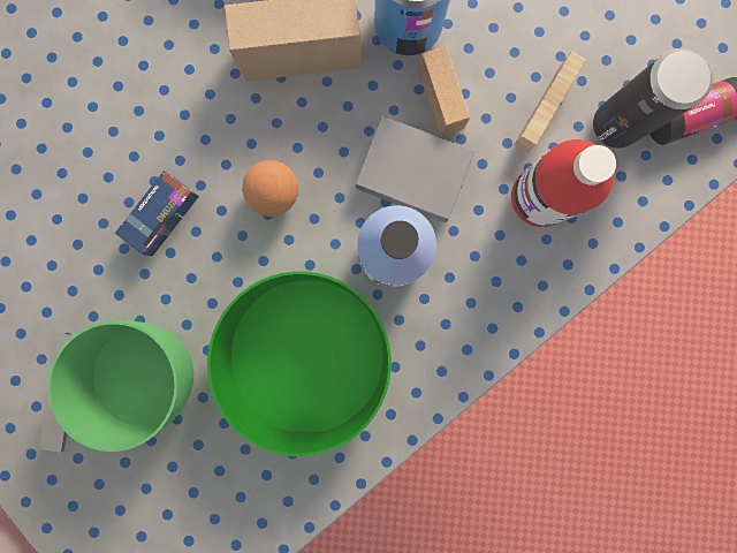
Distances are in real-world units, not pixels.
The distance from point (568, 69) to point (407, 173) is 196 mm.
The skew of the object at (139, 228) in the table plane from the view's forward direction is 38 degrees.
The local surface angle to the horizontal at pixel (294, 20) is 0 degrees.
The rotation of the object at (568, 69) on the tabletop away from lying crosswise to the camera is 59 degrees.
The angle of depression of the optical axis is 88 degrees.
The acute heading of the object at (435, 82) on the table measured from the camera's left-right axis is 72 degrees.
